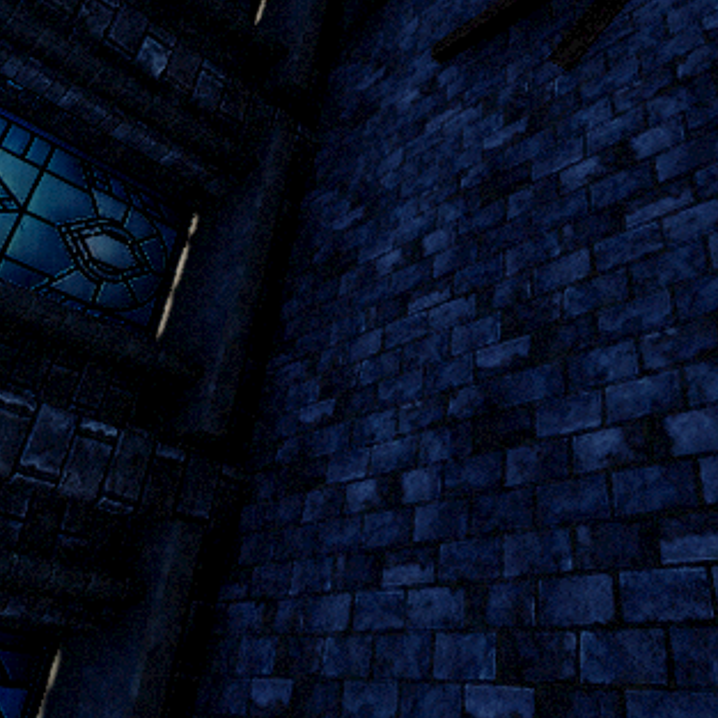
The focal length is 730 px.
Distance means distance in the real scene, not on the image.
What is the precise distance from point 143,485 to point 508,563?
2.33m

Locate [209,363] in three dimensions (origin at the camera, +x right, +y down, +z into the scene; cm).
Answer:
(-93, -1, 486)

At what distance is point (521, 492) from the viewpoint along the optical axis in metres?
3.42

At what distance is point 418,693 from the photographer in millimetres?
3509

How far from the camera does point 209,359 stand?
4.87 metres

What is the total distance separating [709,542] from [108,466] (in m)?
3.26

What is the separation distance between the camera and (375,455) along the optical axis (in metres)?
4.28

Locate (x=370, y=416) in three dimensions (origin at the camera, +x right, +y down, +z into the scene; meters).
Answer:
(0.08, 0.30, 4.43)

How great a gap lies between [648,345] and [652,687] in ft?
4.13

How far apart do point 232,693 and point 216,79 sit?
4243 millimetres

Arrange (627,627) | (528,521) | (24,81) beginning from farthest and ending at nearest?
1. (24,81)
2. (528,521)
3. (627,627)

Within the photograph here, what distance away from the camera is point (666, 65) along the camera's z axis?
140 inches

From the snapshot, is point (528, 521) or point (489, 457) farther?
point (489, 457)

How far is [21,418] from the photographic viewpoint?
14.1ft

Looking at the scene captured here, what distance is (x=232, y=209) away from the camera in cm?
551

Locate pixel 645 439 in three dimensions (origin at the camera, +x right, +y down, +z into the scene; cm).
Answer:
(117, 31, 303)

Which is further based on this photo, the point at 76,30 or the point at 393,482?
the point at 76,30

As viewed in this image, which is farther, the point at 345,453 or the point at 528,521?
the point at 345,453

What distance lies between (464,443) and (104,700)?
224 centimetres

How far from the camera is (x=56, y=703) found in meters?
4.48

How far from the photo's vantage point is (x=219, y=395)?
4.77 m

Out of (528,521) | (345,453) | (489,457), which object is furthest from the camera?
(345,453)

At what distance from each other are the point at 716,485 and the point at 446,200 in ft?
8.19
